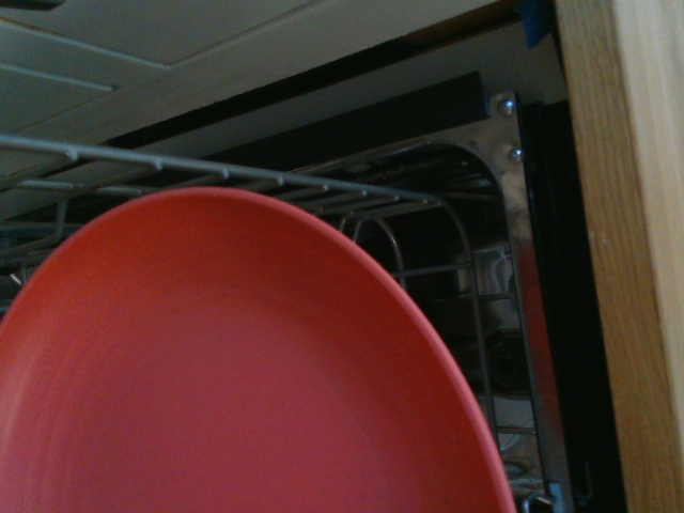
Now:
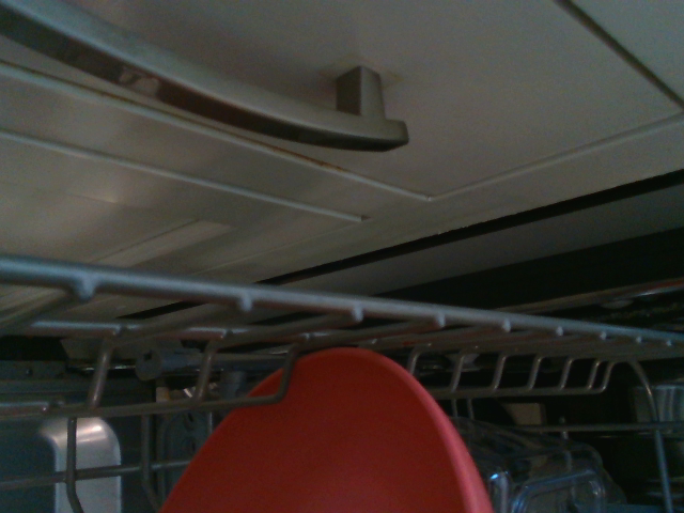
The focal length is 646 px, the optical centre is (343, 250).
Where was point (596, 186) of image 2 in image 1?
[321, 57]
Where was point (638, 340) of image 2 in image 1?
[328, 188]
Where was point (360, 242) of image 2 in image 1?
[130, 114]
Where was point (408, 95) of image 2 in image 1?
out of view
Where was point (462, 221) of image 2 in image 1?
[219, 93]
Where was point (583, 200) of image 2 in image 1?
[320, 72]
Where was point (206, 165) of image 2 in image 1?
out of view
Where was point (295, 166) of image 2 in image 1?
[5, 29]
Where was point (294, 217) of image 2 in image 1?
[40, 85]
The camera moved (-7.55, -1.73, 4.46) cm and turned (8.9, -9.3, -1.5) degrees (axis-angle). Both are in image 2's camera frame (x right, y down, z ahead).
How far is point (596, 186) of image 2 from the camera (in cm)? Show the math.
Match in image 1: (321, 57)
Lens distortion: small
Corrected for the turn = (321, 57) rotated by (-8.9, 9.3, 1.5) degrees = (429, 162)
Disparity in x = 429 - 596 = -167 px
Pixels from centre = 429 - 343 = 86 px
Depth = (focal length · move right - pixels from centre · move ahead) / disparity = (646 · (-7.55) - 86 · 4.46) / (-167) = (-4877.3 - 383.56) / (-167) = -5260.86 / (-167) = 31.5 cm
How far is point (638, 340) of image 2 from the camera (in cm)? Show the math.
Match in image 1: (328, 188)
Lens distortion: small
Corrected for the turn = (328, 188) rotated by (-8.9, 9.3, 1.5) degrees = (434, 290)
Disparity in x = 434 - 638 = -204 px
Pixels from centre = 434 - 343 = 91 px
Depth = (focal length · move right - pixels from centre · move ahead) / disparity = (646 · (-7.55) - 91 · 4.46) / (-204) = (-4877.3 - 405.86) / (-204) = -5283.16 / (-204) = 25.9 cm
